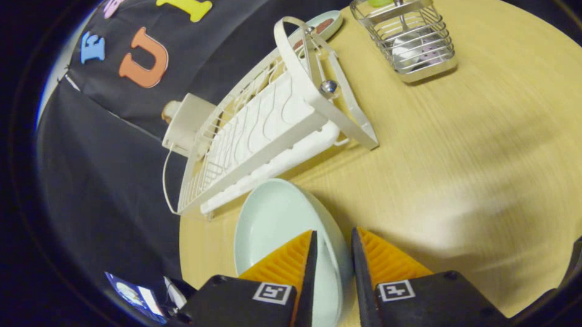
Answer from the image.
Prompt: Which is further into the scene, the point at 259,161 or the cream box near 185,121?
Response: The cream box near 185,121

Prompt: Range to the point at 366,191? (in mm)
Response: Approximately 156 millimeters

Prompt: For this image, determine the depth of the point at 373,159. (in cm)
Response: Approximately 16.5 centimeters

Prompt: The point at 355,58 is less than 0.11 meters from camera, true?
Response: No

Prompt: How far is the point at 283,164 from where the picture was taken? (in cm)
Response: Approximately 19.9 centimeters

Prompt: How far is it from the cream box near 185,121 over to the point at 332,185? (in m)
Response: Approximately 0.540 meters

